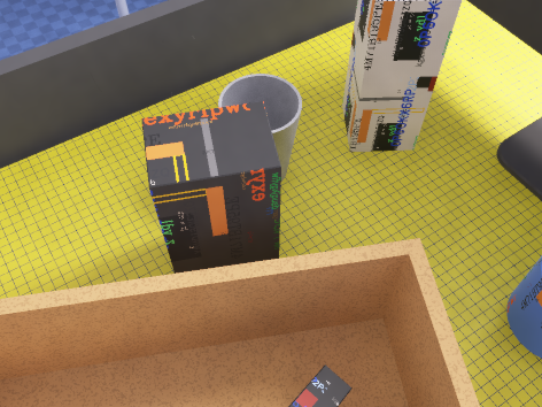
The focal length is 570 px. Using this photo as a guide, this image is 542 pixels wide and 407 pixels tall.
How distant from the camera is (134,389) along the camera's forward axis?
0.48m

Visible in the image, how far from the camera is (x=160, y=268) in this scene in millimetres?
548

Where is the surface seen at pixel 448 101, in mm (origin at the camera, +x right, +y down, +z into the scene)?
(210, -120, 675)

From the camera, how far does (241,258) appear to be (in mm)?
501

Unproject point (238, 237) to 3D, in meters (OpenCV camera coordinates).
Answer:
(-0.027, 0.028, 0.472)

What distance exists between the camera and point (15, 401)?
1.553ft

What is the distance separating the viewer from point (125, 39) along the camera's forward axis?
59.9 cm

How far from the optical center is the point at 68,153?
0.63 m

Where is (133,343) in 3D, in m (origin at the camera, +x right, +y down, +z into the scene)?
(-0.112, 0.114, 0.468)

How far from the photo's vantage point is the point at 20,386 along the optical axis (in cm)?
48.0

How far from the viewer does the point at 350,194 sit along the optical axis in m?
0.60

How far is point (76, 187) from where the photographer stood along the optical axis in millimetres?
602
